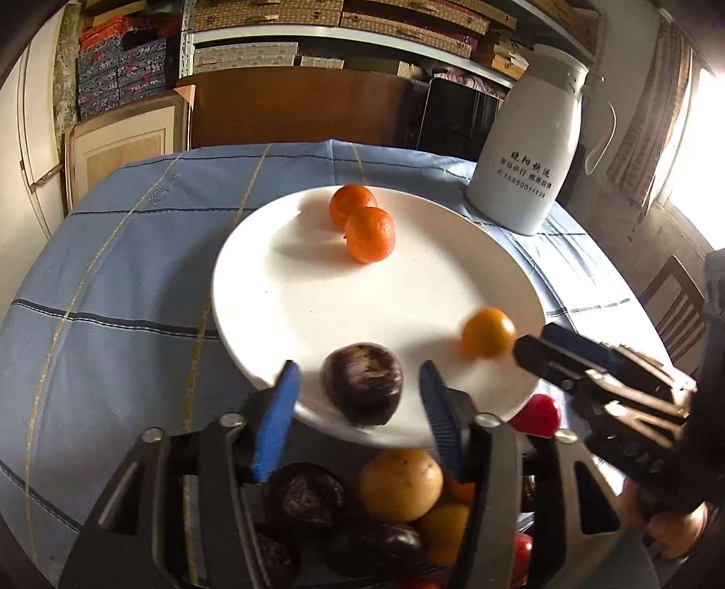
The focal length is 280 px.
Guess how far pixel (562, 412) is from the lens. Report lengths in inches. approx. 6.8 inches
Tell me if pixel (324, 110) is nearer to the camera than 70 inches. yep
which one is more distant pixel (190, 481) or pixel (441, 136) pixel (441, 136)
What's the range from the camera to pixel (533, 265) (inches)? approx. 12.1 inches
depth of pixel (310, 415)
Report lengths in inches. approx. 4.5 inches
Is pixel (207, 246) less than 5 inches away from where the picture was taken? nope
